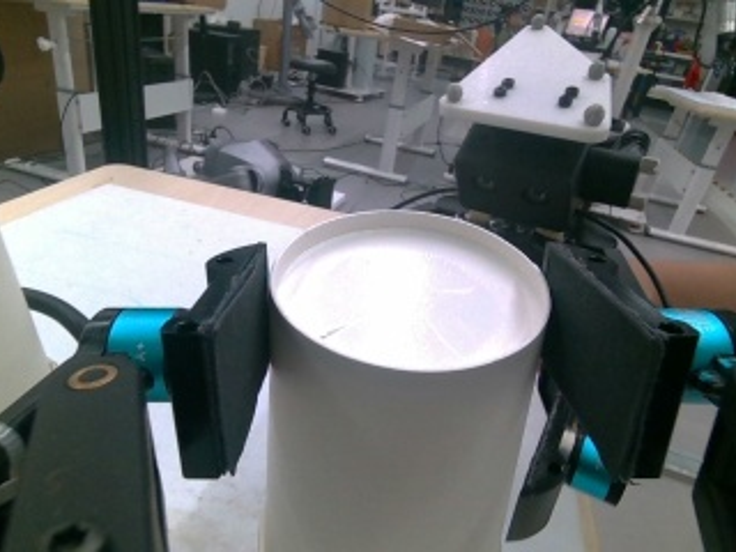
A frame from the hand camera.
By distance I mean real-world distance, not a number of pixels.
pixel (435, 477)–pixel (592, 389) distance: 1.2 inches
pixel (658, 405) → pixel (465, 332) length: 1.3 inches
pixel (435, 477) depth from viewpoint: 3.5 inches
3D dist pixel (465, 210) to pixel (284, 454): 5.1 inches
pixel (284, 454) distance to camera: 3.9 inches
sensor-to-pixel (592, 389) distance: 3.3 inches
